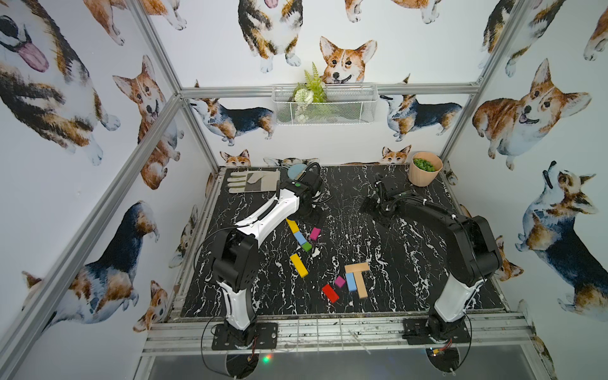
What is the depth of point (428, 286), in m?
0.855
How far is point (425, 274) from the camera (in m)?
0.885
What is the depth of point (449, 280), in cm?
58.6
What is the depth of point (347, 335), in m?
0.762
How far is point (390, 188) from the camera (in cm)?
77.5
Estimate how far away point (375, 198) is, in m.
1.113
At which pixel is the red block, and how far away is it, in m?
(331, 294), 0.834 m
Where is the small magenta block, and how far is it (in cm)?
(340, 281), 86.1 cm
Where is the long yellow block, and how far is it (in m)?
(300, 268), 0.892 m
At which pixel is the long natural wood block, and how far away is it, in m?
(355, 268), 0.907 m
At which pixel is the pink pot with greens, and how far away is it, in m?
(424, 167), 1.074 m
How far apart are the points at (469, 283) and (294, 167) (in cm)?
92.2
